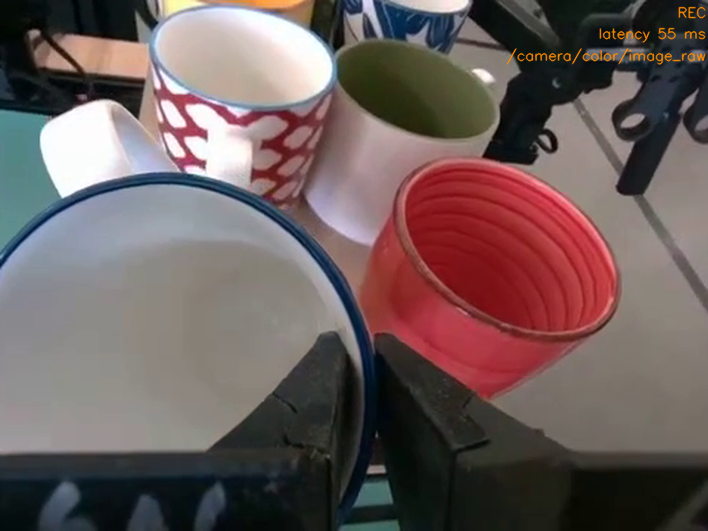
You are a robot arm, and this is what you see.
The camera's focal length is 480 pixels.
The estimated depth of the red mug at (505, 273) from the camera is twenty-three centimetres.
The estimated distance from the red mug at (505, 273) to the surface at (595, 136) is two hundred eighty-two centimetres.
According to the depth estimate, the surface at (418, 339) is eighteen centimetres from the camera.
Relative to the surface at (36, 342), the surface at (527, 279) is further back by twelve centimetres.
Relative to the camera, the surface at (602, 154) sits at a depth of two hundred fifty-nine centimetres.
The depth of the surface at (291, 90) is twenty-five centimetres.
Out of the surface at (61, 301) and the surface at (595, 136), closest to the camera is the surface at (61, 301).
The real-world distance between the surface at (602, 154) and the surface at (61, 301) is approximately two hundred eighty-eight centimetres.
